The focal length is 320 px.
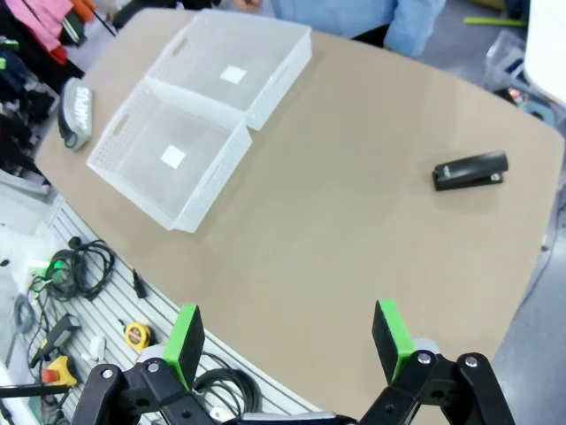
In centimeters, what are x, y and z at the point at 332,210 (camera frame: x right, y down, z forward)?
(7.5, -1.3, 48.6)

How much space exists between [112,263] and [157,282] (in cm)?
29.0

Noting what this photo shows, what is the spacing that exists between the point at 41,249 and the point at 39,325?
22.9cm

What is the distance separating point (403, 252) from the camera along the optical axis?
440 millimetres

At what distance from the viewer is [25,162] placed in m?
1.761

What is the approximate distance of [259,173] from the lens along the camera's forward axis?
535 mm

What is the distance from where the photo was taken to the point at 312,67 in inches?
22.42

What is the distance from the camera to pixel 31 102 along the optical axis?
2.267 metres

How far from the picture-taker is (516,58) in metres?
1.297

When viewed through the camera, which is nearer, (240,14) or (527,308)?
(240,14)

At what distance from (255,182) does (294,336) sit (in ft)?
0.831

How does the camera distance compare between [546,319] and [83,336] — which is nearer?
[83,336]

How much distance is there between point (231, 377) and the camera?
0.572 metres

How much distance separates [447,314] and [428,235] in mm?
118

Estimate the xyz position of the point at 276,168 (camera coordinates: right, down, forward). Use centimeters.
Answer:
(-1.2, -8.3, 53.0)

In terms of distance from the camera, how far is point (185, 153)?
58.9 centimetres

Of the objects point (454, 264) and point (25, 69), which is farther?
point (25, 69)

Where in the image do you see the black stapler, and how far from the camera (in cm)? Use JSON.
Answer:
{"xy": [470, 171], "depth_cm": 39.9}
